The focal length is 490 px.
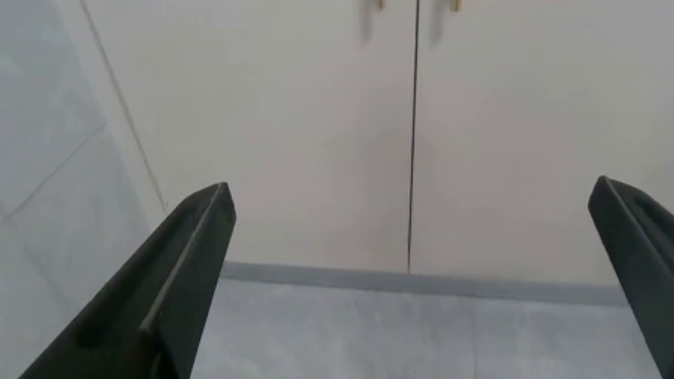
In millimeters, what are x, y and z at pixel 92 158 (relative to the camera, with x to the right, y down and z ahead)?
(-339, -42, 713)

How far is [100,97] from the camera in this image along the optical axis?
710mm

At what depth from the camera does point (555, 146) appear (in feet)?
2.090

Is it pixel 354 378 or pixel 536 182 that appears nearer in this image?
pixel 536 182

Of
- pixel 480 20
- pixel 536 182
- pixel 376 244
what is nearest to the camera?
pixel 480 20

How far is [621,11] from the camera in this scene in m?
0.517

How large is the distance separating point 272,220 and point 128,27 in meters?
0.342

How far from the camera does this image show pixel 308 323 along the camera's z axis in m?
0.946

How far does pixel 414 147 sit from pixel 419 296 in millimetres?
394

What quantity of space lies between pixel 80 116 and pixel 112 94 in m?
0.051

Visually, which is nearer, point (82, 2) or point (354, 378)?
point (82, 2)

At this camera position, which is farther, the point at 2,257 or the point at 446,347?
the point at 446,347

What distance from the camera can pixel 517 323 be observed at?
0.890 metres

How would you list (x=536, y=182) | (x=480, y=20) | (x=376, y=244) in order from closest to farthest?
(x=480, y=20) < (x=536, y=182) < (x=376, y=244)

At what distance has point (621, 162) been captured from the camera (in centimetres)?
63.4

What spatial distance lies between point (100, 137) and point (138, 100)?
3.29 inches

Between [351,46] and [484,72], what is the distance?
165 millimetres

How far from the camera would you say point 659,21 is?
517 millimetres

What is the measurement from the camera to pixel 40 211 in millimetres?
631

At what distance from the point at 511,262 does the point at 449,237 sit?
0.118 metres

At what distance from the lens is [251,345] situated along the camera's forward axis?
0.920 m

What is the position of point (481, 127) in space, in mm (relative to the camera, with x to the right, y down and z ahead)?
(192, -83, 639)

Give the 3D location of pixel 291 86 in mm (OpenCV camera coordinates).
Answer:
(-58, -132, 650)
